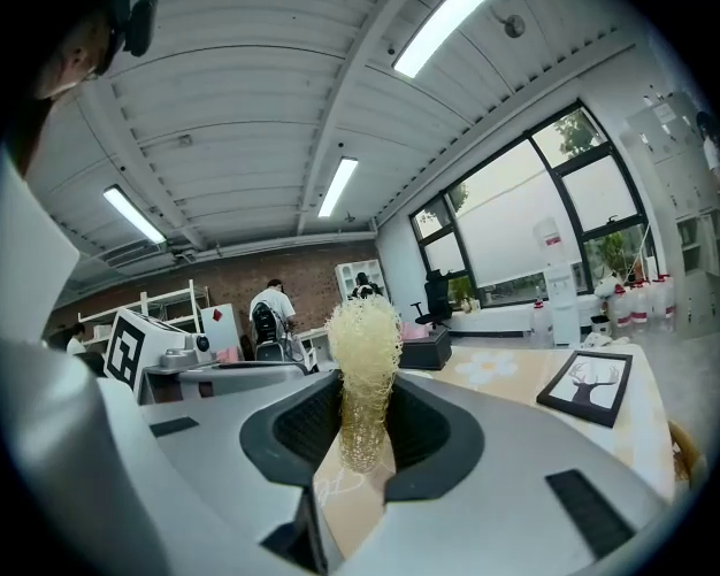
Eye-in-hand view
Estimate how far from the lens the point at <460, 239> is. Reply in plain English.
2.69 m or so.
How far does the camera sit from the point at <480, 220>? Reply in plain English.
Roughly 2.32 m from the viewpoint.
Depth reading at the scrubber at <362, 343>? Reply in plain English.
Approximately 0.08 m.
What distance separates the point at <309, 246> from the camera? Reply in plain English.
I'd estimate 3.69 m.
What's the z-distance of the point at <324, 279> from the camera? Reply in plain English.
Somewhere near 3.69 m.
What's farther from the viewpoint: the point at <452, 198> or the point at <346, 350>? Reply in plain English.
The point at <452, 198>.
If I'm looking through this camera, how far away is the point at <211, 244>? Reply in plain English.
Approximately 2.86 m.
